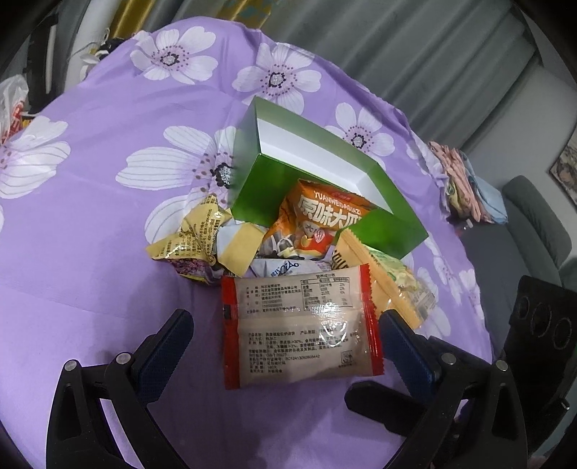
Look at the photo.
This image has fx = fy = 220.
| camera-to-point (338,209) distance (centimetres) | 15.4 |
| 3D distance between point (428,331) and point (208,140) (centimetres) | 40.4 |
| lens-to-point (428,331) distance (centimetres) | 25.5 |
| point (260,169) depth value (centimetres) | 16.4 |
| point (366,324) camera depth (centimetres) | 12.1 |
